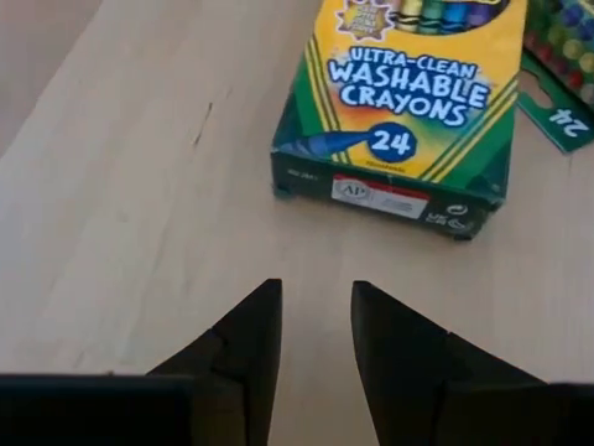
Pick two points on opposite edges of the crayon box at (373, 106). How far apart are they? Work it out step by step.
Physical span ≈ 7.2 cm
Opposite edges: (288, 97), (512, 121)
Apparent span = √((512 - 288)² + (121 - 97)²) = 225 px
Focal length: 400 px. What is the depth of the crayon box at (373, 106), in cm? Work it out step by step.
Distance from the camera = focal length × physical span / apparent span = 400 × 7.2 / 225 = 12.8 cm
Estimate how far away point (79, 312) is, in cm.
13.5
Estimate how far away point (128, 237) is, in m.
0.146
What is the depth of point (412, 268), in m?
0.137
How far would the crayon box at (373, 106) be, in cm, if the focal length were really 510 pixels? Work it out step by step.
Distance from the camera = focal length × physical span / apparent span = 510 × 7.2 / 225 = 16.3 cm
